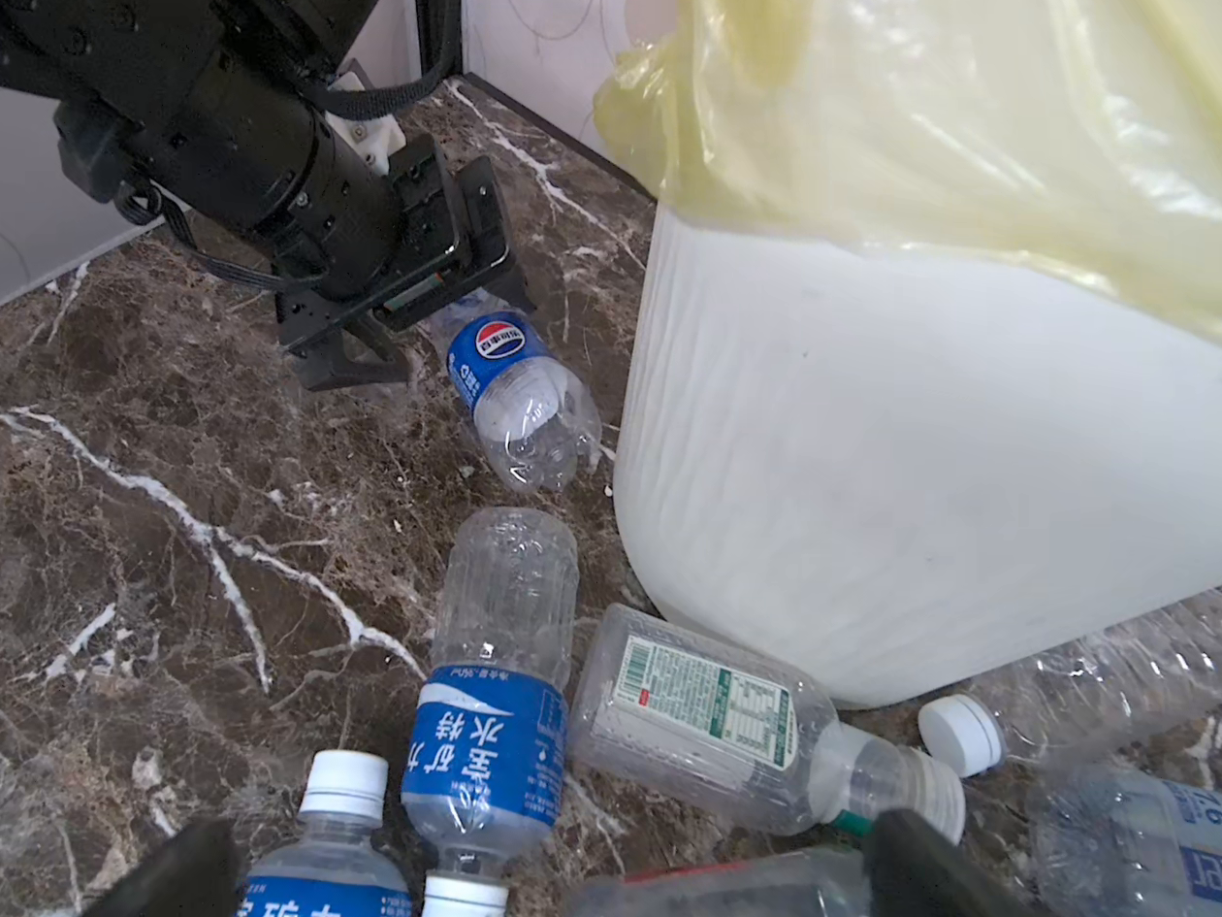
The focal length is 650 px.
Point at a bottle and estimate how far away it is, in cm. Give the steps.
Location: (485, 767)
Edge pixels: (416, 718), (563, 746)
Size in pixels = √((563 - 416)² + (746 - 718)²) = 150 px
True size ≈ 5.9 cm
Distance = focal length · true size / size in pixels = 650 · 5.9 / 150 = 25.6 cm
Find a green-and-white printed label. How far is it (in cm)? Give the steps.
Location: (730, 706)
Edge pixels: (621, 666), (796, 733)
Size in pixels = √((796 - 621)² + (733 - 666)²) = 187 px
True size ≈ 7.4 cm
Distance = focal length · true size / size in pixels = 650 · 7.4 / 187 = 25.7 cm
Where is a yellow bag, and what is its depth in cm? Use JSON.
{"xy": [1164, 100], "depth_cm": 8.9}
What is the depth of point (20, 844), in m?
0.269
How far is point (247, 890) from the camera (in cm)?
22.4
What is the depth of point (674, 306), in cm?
21.9
